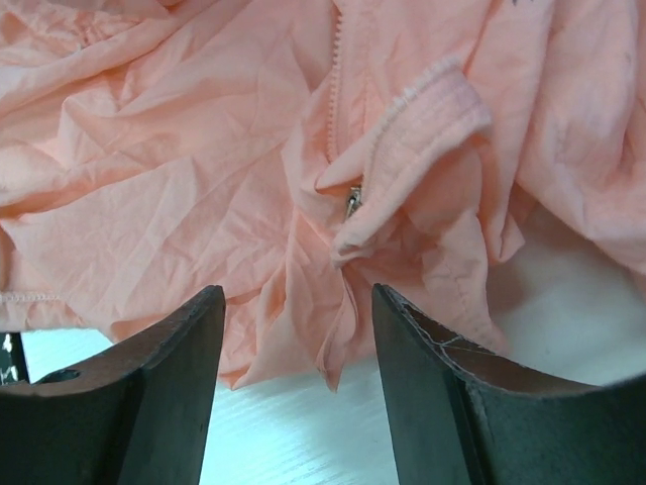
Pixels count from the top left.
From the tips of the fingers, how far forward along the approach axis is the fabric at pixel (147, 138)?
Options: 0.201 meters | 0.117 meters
0.117 meters
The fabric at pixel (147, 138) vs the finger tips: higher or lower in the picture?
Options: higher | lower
higher
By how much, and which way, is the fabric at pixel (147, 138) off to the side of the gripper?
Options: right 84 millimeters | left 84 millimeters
left 84 millimeters
